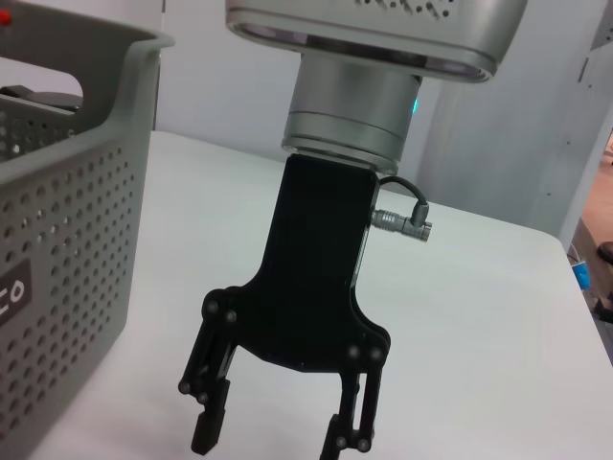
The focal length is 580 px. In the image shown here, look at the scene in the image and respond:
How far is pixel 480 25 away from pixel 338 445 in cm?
17.7

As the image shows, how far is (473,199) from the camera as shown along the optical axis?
0.880m

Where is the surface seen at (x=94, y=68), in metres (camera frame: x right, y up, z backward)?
(-0.127, 0.102, -0.362)

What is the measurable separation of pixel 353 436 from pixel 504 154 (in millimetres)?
709

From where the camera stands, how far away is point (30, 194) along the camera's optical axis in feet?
0.738

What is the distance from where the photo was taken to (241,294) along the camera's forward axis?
251 millimetres

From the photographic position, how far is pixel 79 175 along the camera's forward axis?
10.27 inches

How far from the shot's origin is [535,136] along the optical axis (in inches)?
35.42

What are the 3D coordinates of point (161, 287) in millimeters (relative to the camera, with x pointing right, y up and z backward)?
(-109, -42, -457)

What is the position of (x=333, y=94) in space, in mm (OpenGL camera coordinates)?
(13, 55, -230)

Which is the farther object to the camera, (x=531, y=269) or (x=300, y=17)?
(x=531, y=269)

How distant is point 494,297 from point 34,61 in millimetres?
430

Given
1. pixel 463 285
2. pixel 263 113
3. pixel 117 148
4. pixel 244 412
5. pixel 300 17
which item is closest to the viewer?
pixel 300 17

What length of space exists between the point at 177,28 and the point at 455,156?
429mm

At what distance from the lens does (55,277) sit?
26.1 cm

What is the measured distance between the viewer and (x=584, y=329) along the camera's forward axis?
20.81 inches

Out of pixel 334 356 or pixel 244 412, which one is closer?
pixel 334 356

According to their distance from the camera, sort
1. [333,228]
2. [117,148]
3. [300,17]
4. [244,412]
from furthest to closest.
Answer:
[244,412] > [117,148] > [333,228] > [300,17]

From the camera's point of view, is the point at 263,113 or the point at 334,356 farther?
the point at 263,113

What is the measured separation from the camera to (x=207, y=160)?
773mm

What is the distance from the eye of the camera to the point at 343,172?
239mm

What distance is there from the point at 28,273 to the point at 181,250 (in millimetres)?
284

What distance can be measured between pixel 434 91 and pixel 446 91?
1.7cm
